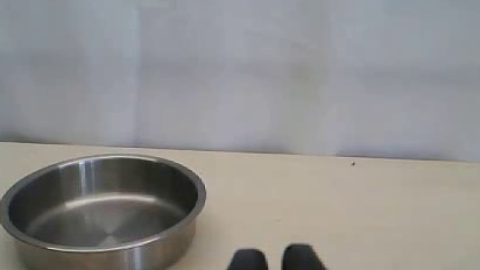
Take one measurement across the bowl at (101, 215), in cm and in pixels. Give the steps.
Physical size ≈ 16.0 cm
Opposite edges: (2, 225), (198, 215)
Size in pixels = sqrt((198 - 2)^2 + (225 - 215)^2) = 196 px
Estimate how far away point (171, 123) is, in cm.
72.4
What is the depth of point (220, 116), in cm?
71.7
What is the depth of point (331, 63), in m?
0.68
